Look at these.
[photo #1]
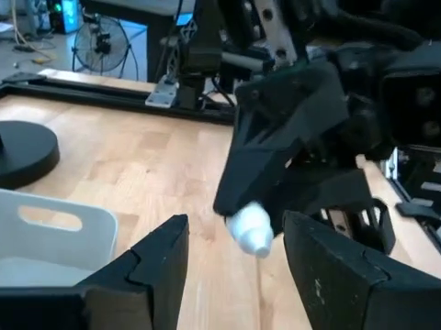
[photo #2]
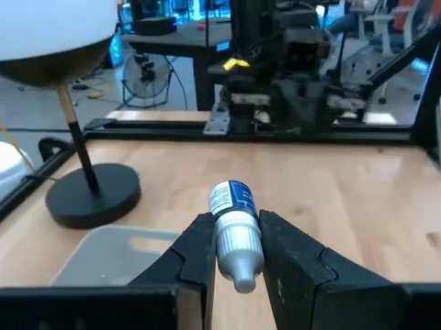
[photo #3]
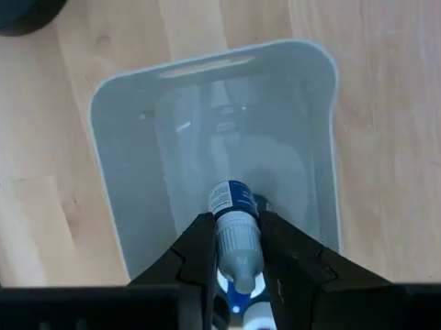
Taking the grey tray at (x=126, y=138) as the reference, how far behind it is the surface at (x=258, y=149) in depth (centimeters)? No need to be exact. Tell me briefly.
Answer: The gap is 4 centimetres.
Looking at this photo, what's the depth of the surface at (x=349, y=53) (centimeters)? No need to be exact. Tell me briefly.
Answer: Roughly 21 centimetres from the viewpoint.
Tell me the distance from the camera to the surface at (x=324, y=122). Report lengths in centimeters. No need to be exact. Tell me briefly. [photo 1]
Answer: Its depth is about 14 centimetres.
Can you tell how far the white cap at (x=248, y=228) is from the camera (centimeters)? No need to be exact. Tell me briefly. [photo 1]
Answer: It's roughly 12 centimetres from the lens.
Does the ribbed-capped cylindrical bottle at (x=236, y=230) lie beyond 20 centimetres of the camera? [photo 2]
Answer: No.
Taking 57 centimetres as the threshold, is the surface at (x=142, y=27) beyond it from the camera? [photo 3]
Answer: No.
